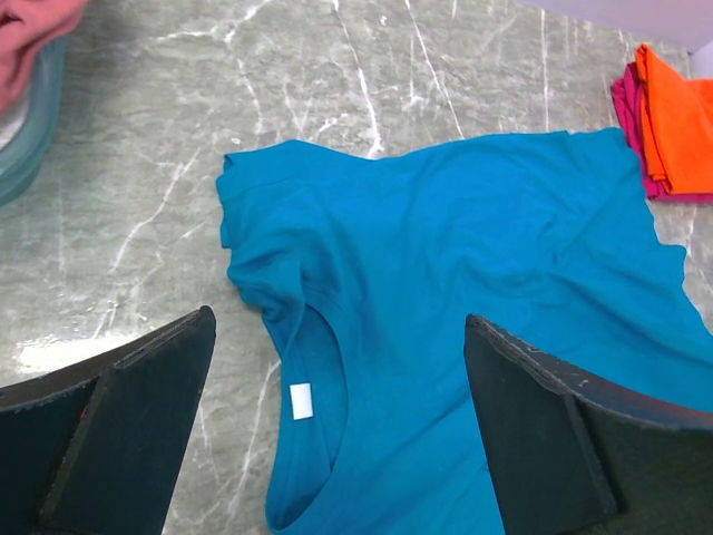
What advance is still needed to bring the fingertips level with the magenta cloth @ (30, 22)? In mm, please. 205mm
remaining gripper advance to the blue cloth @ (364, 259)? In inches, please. 7.0in
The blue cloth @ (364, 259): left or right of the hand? Right
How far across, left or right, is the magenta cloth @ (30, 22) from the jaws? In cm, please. Left 19.8cm
